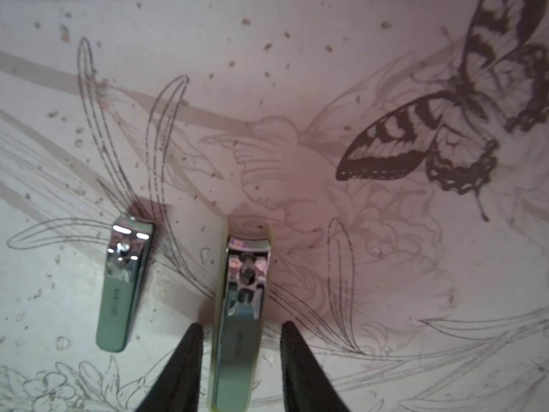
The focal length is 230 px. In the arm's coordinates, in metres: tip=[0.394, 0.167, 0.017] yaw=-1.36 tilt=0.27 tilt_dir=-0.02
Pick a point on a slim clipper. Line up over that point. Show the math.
Slim clipper: at (130, 239)
Where the gripper would land: (244, 336)
Error right in the image ≈ -0.038 m
Error up in the image ≈ 0.042 m
Image right, in the arm's axes = (cos(yaw), sin(yaw)) = (cos(-1.36), sin(-1.36)) = (0.209, -0.978)
Image up, in the arm's axes = (-sin(yaw), cos(yaw)) = (0.978, 0.209)
Move = error right × image right + error up × image up = -0.038 × (0.209, -0.978) + 0.042 × (0.978, 0.209) = (0.033, 0.046) m
Target = tip + move = (0.394, 0.167) + (0.033, 0.046) = (0.427, 0.213) m
Length of the move = √(0.033² + 0.046²) = 0.057 m
Already lined up (within 0.02 m)? 0.057 ≥ 0.02, so no
